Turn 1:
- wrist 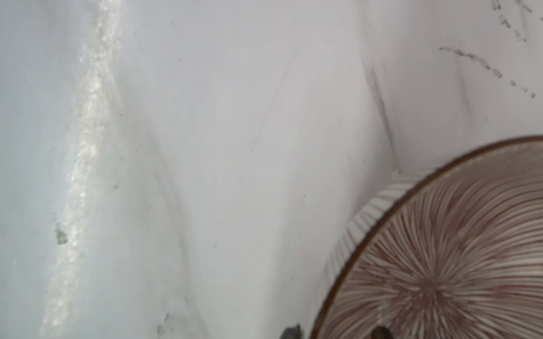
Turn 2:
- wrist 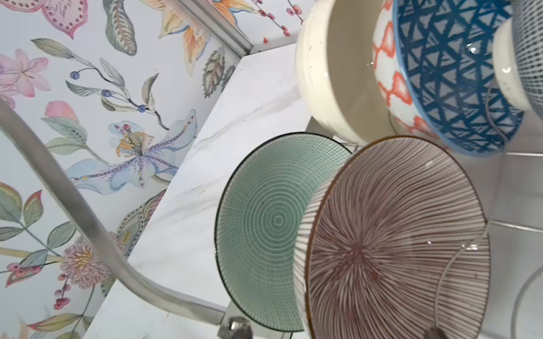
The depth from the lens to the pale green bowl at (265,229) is 21.3 centimeters.
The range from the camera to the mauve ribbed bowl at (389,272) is 18.4 centimeters.
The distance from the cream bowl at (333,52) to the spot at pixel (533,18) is 10.7 centimeters.
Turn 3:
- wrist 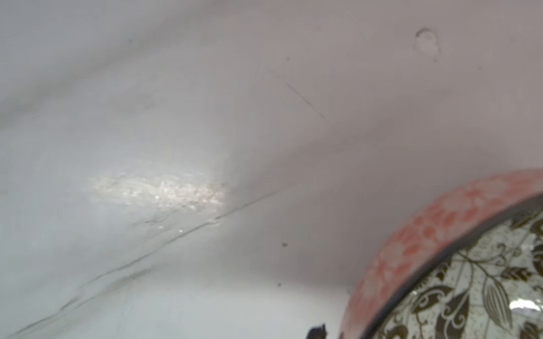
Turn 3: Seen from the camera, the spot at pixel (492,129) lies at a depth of 10.6 centimeters.
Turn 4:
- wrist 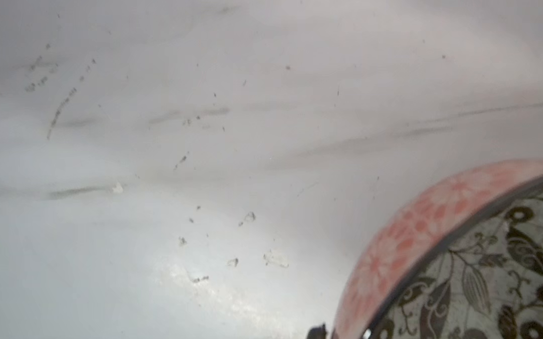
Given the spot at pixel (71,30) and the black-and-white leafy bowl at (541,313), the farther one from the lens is the spot at pixel (71,30).
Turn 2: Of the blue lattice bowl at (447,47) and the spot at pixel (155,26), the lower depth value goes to the blue lattice bowl at (447,47).
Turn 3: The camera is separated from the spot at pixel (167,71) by 11.0 centimeters.
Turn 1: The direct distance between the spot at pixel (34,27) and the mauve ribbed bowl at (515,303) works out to 18.1 centimeters.
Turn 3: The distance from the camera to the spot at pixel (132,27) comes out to 10.7 centimeters.
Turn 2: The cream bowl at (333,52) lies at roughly 19.8 centimeters from the camera.
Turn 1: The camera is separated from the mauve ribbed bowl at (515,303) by 11.2 centimeters.
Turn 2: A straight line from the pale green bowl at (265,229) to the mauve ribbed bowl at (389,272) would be 7.8 centimeters long.
